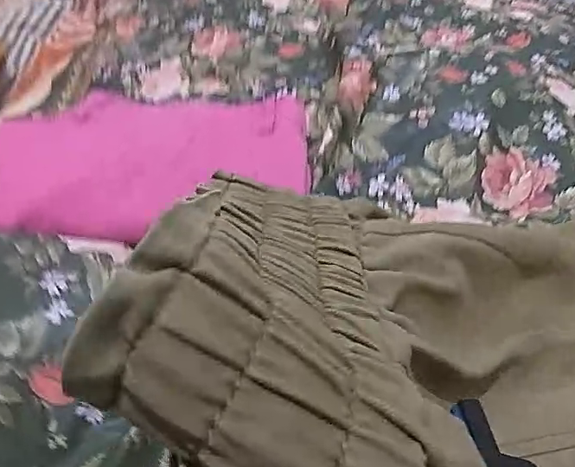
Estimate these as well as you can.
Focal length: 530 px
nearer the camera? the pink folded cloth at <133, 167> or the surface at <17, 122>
the pink folded cloth at <133, 167>
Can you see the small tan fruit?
nope
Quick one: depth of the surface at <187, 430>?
approximately 0.070 m
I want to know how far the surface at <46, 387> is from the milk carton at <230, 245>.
can't see any milk carton
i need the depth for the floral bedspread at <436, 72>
approximately 0.407 m
